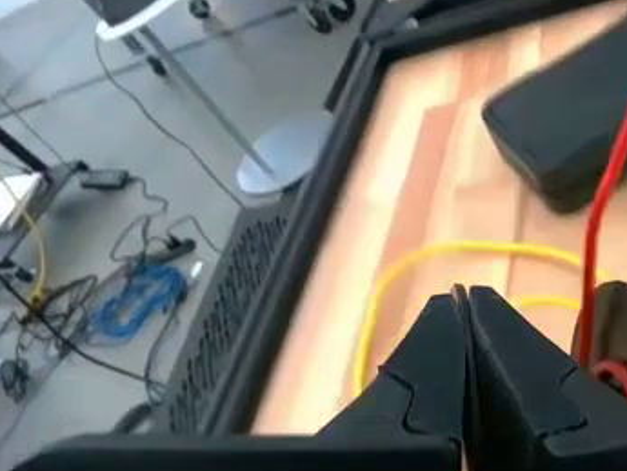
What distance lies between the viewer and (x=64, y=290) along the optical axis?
7.261ft

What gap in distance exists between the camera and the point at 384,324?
33.7 cm

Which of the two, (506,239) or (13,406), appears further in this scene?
(13,406)

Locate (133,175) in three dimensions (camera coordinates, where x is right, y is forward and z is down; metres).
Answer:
(-0.728, 2.570, -0.250)

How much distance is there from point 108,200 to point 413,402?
2.616 metres

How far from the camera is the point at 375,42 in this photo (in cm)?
52.0

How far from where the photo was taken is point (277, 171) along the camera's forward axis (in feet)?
6.408

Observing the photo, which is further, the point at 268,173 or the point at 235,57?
the point at 235,57

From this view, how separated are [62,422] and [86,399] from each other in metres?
0.087

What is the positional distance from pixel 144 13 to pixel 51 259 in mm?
1256

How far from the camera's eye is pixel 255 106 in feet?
7.917

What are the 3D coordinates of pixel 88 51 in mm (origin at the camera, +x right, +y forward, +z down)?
(-1392, 3922, -1156)

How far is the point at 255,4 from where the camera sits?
316.6cm

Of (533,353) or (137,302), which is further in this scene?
(137,302)

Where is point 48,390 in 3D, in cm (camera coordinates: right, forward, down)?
(-77.8, 190.8, 46.0)

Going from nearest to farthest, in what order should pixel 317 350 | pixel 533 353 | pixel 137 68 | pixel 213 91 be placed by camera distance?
1. pixel 533 353
2. pixel 317 350
3. pixel 213 91
4. pixel 137 68

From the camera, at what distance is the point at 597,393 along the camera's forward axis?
0.204ft

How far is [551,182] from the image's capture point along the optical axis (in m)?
0.294

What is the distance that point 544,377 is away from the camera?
0.219 ft

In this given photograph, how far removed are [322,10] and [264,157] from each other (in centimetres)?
82.0

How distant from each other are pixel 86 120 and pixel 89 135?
224 mm

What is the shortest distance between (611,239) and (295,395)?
0.194m

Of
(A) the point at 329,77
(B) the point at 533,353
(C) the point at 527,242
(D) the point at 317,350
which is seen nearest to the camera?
(B) the point at 533,353
